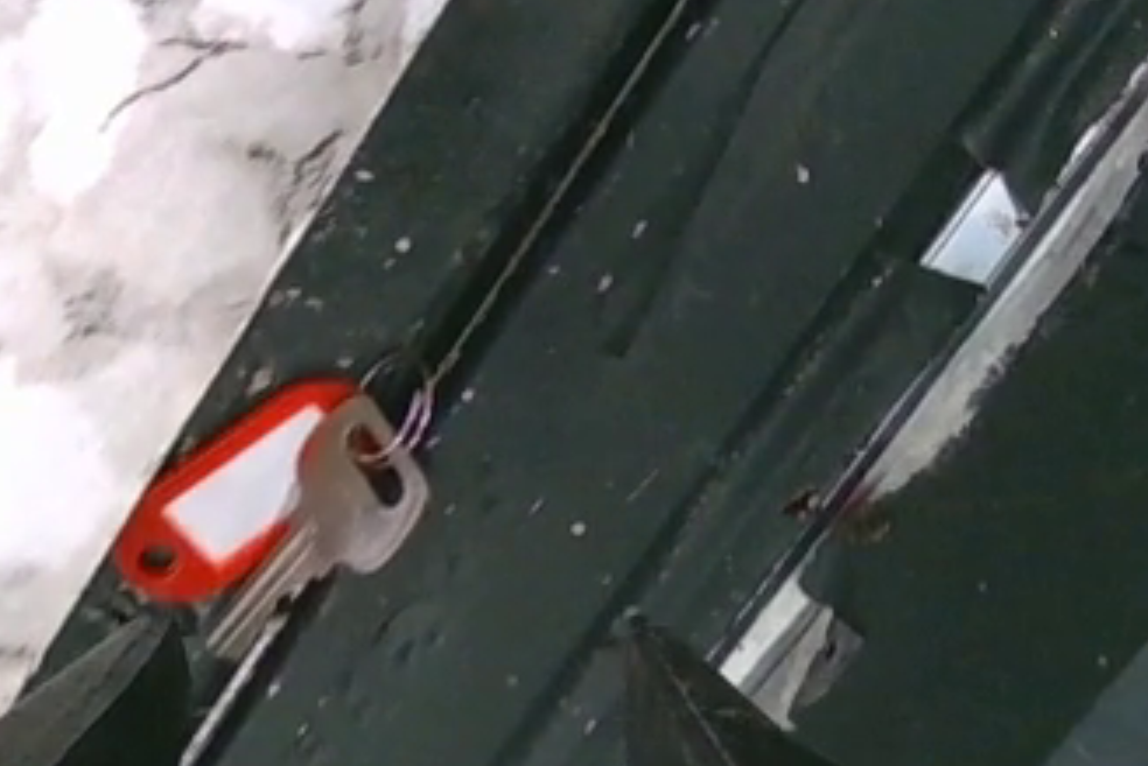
The spot occupied by the thin silver key seen at column 362, row 491 is where the red tag seen at column 204, row 526 needs to end up; what move in the camera's left/right, up/down and forward/back directions gets it there? Use centimeters.
Right: 2.4 cm, up: 0.5 cm, back: 0.2 cm.
Is the red tag too wide to fit between gripper fingers that open to 3 cm? (Y/N)
N.
